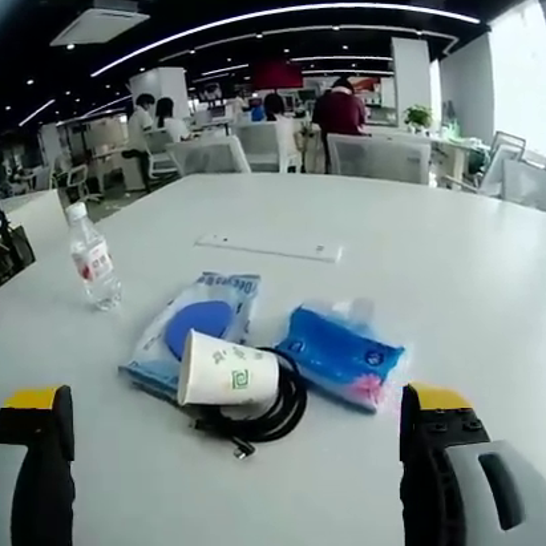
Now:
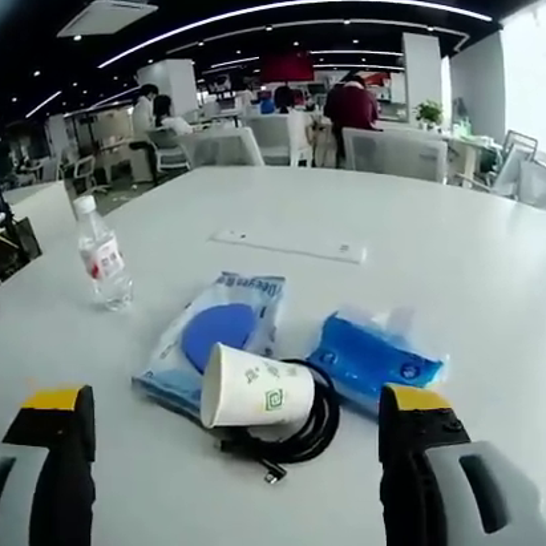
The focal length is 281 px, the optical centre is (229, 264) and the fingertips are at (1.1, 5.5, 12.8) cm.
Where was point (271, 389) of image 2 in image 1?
[237, 370]
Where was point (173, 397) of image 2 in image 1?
[154, 383]
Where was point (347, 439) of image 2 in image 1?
[314, 420]
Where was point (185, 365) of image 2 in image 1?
[166, 356]
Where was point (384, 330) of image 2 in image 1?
[346, 318]
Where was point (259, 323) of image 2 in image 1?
[236, 318]
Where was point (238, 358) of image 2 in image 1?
[208, 343]
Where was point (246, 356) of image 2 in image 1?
[216, 341]
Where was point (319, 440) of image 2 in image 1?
[287, 420]
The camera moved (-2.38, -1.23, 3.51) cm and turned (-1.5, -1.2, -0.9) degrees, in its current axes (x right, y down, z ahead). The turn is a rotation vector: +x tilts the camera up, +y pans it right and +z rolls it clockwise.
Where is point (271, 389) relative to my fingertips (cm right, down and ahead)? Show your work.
Match in image 1: (237, 370)
Lens distortion: too large to triangulate
Depth ≈ 21.6 cm
Right of the camera ≈ 3.5 cm
Down from the camera ≈ 10.5 cm
From the fingertips = (right, down, depth) − fingertips = (3.5, 10.5, 21.6) − (1.1, 5.5, 12.8) = (2.4, 5.0, 8.8) cm
Is that point where the fingertips would close? no
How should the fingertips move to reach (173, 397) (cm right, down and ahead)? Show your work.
Match in image 1: (154, 383)
Lens distortion: too large to triangulate
Depth ≈ 27.7 cm
Right of the camera ≈ -6.1 cm
Down from the camera ≈ 14.5 cm
From the fingertips = (right, down, depth) − fingertips = (-6.1, 14.5, 27.7) − (1.1, 5.5, 12.8) = (-7.2, 9.0, 14.9) cm
Is that point where the fingertips would close? no
